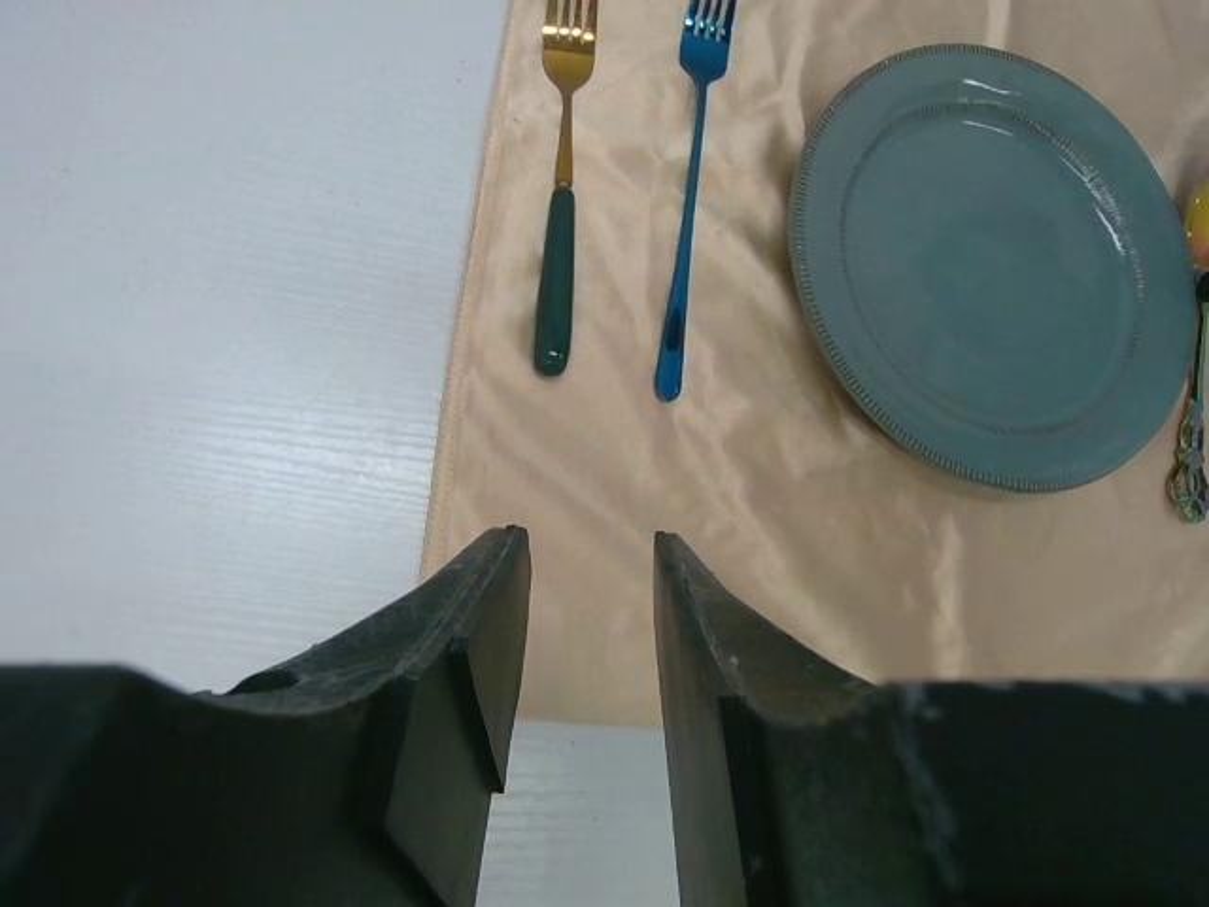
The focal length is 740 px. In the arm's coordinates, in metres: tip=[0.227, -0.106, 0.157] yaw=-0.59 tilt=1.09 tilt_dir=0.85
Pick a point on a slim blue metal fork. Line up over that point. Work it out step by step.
Slim blue metal fork: pixel (711, 29)
Where the gripper would land: (517, 569)
Error right in the image ≈ 0.081 m
Error up in the image ≈ 0.251 m
Image right, in the arm's axes = (cos(yaw), sin(yaw)) = (cos(-0.59), sin(-0.59)) = (0.831, -0.556)
Image up, in the arm's axes = (-sin(yaw), cos(yaw)) = (0.556, 0.831)
Move = error right * image right + error up * image up = 0.081 * (0.831, -0.556) + 0.251 * (0.556, 0.831) = (0.207, 0.164) m
Goal = tip + move = (0.227, -0.106) + (0.207, 0.164) = (0.434, 0.058) m
Distance to move = sqrt(0.207^2 + 0.164^2) = 0.264 m
Lined up already (within 0.02 m)? 0.264 >= 0.02, so no
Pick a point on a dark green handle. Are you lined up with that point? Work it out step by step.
Dark green handle: pixel (552, 339)
Where the gripper would land: (517, 569)
Error right in the image ≈ 0.010 m
Error up in the image ≈ 0.092 m
Image right, in the arm's axes = (cos(yaw), sin(yaw)) = (cos(-0.59), sin(-0.59)) = (0.831, -0.556)
Image up, in the arm's axes = (-sin(yaw), cos(yaw)) = (0.556, 0.831)
Move = error right * image right + error up * image up = 0.010 * (0.831, -0.556) + 0.092 * (0.556, 0.831) = (0.059, 0.071) m
Goal = tip + move = (0.227, -0.106) + (0.059, 0.071) = (0.286, -0.035) m
Distance to move = sqrt(0.059^2 + 0.071^2) = 0.092 m
Lined up (within 0.02 m)? 0.092 >= 0.02, so no
